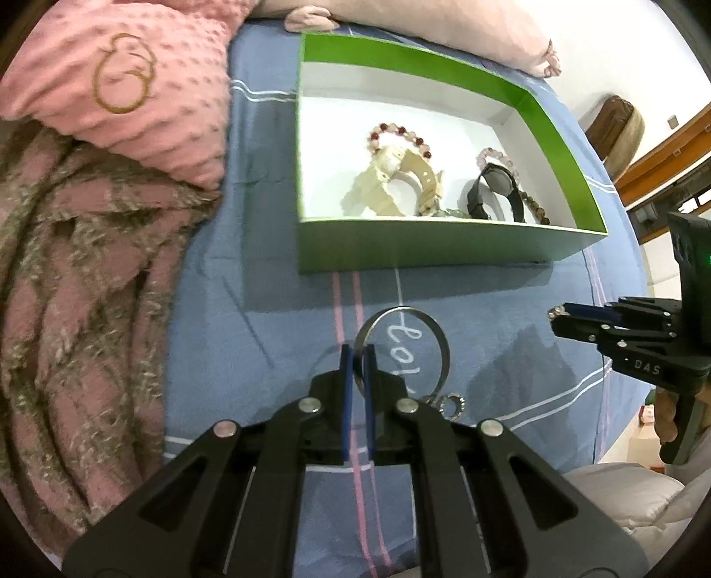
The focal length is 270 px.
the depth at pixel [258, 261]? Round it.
17 cm
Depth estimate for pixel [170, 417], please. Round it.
13 cm
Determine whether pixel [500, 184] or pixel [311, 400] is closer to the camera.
Pixel [311, 400]
